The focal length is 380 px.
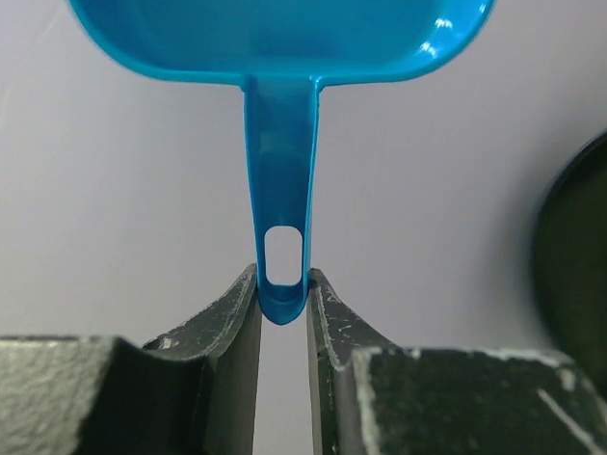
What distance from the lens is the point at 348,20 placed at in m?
0.104

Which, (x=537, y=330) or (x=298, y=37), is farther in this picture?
(x=537, y=330)

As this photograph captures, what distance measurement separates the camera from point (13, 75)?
0.258 m

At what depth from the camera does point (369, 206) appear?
1.005 ft

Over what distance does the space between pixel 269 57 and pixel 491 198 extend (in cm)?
29.3

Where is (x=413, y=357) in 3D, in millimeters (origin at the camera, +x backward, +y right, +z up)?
(-34, 10, -12)

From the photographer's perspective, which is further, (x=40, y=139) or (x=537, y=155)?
(x=537, y=155)

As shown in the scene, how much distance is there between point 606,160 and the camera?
286mm

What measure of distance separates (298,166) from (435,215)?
246mm

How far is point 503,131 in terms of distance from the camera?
0.322 meters

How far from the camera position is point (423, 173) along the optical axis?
30.9 centimetres

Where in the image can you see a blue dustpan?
(285, 36)

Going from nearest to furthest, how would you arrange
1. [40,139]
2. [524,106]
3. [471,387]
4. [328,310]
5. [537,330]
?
[471,387] < [328,310] < [40,139] < [524,106] < [537,330]

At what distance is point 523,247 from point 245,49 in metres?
0.325

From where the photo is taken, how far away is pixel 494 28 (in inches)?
11.45

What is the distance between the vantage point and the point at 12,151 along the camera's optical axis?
0.264 metres

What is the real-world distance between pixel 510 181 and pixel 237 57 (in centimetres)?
31.1

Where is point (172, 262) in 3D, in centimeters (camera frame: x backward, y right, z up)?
(-30.2, -10.5, -2.8)
